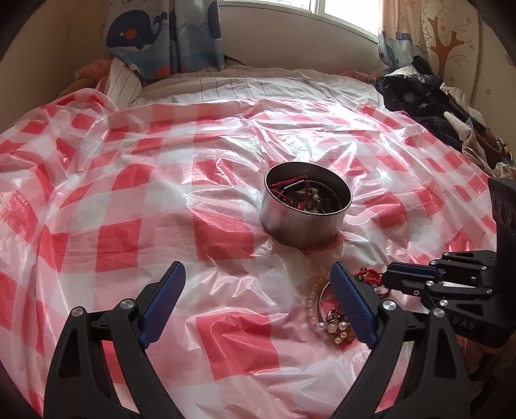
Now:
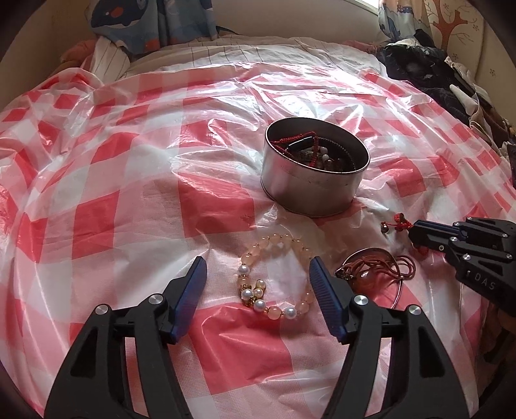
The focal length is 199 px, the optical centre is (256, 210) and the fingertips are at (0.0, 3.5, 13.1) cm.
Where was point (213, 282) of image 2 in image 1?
[219, 296]
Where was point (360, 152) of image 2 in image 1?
[345, 193]
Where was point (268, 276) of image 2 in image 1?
[262, 294]
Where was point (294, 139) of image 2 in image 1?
[289, 182]
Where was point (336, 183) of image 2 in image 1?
[321, 223]
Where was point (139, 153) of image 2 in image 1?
[157, 187]
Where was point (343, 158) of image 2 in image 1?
[330, 198]
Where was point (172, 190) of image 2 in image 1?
[188, 223]
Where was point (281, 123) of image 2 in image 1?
[278, 168]
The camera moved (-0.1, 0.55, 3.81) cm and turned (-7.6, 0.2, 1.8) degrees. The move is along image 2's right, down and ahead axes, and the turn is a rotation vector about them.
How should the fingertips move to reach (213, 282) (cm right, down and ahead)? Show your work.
Same point in image 1: (219, 296)
Lens distortion: too large to triangulate
Estimated depth ≈ 11.7 cm
Right of the camera ≈ -2.7 cm
Down from the camera ≈ 4.6 cm
Offset = (right, down, depth) - fingertips = (-2.7, 4.6, 11.7) - (0.0, 3.5, 13.1) = (-2.7, 1.1, -1.4) cm
Between the fingers? maybe
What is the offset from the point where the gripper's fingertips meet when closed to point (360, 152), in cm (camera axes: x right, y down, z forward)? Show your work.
Same point in image 1: (345, 193)
Lens distortion: too large to triangulate
Estimated depth ≈ 16.6 cm
Right of the camera ≈ 9.9 cm
Down from the camera ≈ -5.5 cm
Offset = (right, down, depth) - fingertips = (9.9, -5.5, 16.6) - (0.0, 3.5, 13.1) = (9.9, -9.0, 3.5) cm
Between the fingers? no
